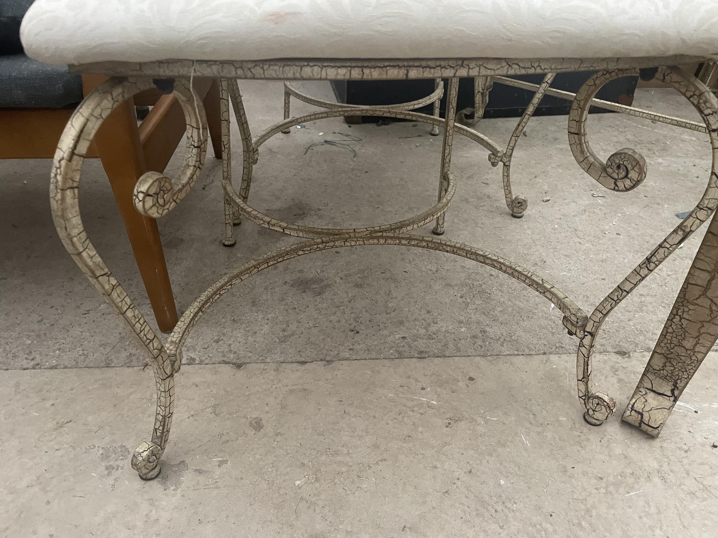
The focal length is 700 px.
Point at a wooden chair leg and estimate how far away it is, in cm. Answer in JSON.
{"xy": [135, 224], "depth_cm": 100.5}
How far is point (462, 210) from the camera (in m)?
1.45
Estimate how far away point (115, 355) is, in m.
1.06
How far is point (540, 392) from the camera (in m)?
1.01
